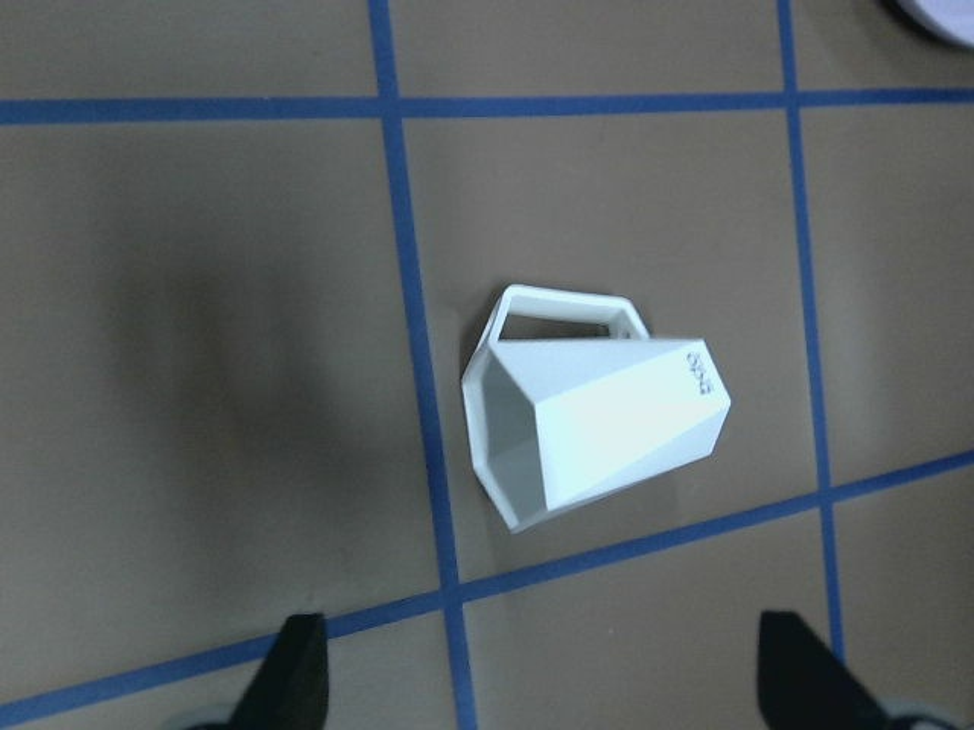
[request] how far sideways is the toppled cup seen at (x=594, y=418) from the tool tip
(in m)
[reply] 0.031m right.
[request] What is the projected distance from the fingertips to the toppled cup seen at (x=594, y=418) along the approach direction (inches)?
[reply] That'd be 5.5in.
